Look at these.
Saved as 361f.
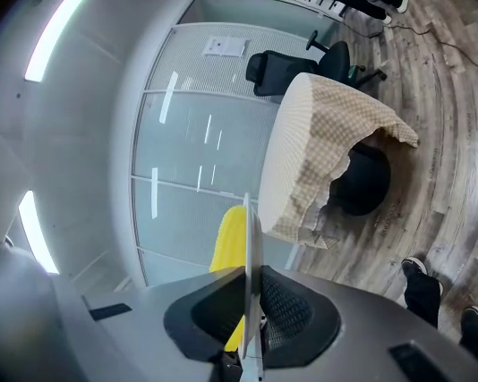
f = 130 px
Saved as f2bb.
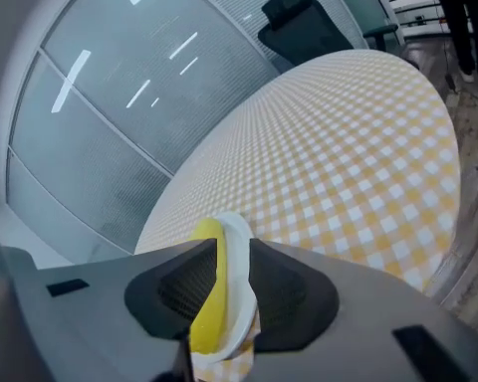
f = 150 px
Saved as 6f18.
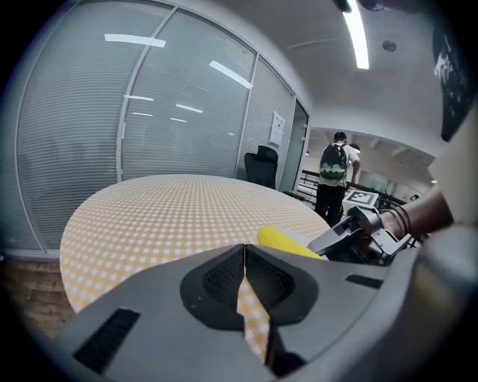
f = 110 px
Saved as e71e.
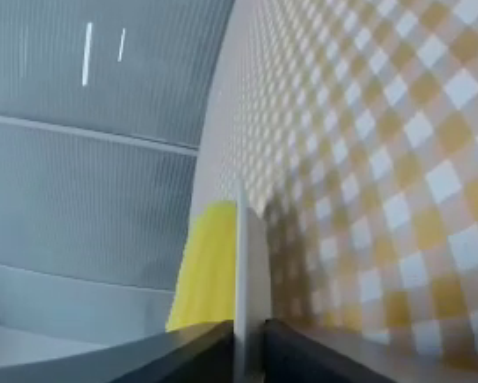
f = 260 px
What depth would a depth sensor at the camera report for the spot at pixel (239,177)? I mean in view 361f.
about 1.47 m
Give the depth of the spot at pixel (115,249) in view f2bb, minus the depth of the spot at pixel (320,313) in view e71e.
1.23 m
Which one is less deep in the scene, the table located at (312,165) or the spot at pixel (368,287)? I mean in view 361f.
the table located at (312,165)
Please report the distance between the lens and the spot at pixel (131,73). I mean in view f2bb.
about 0.64 m
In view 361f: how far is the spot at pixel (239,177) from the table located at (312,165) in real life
about 1.12 m
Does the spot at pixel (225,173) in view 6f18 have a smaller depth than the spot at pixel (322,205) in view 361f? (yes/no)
no
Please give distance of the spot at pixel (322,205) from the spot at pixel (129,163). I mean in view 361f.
about 2.05 m
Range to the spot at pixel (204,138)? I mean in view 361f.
about 1.42 m
